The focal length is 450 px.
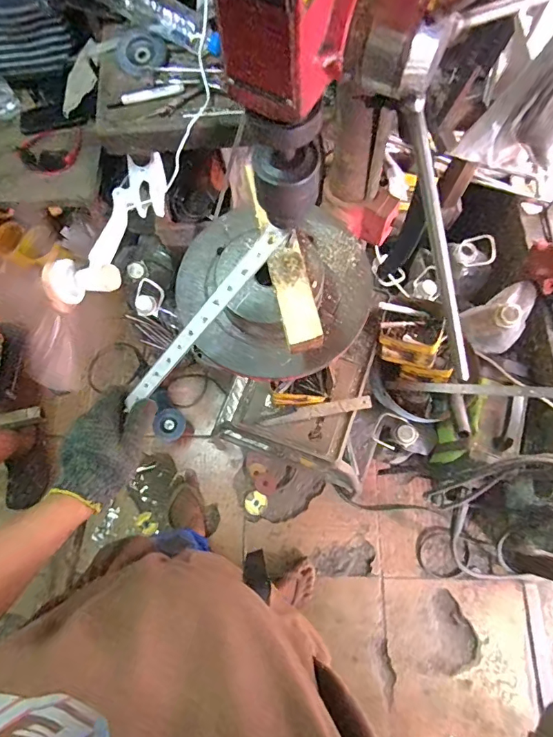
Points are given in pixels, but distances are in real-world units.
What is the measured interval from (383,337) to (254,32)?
0.75 m

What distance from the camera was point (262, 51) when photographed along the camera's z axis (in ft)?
0.83

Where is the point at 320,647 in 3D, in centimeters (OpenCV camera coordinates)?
(5.6, 35.0, 56.4)

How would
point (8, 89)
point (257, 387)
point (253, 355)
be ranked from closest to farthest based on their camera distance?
point (253, 355) → point (257, 387) → point (8, 89)

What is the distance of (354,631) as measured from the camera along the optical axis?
4.120 feet

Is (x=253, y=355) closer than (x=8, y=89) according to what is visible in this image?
Yes

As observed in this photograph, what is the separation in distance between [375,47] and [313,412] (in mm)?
708

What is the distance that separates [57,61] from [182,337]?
3.695ft

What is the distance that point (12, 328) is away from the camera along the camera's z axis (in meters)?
1.20

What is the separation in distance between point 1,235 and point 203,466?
0.90 meters

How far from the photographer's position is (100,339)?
55.45 inches

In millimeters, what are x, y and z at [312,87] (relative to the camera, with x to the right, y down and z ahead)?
(22, -174, 279)

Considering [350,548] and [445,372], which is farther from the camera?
[350,548]

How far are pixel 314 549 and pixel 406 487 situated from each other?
327 mm

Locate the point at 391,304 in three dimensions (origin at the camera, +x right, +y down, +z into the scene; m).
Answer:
(0.242, -0.134, 0.945)

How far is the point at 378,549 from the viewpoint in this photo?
131.0cm

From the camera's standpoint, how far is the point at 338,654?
4.069 feet

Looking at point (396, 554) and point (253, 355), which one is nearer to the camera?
point (253, 355)

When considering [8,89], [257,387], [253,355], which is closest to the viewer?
[253,355]

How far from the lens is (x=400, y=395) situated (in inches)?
40.04

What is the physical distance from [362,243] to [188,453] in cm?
97.8

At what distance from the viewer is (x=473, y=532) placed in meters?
1.29

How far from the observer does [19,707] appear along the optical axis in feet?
0.68
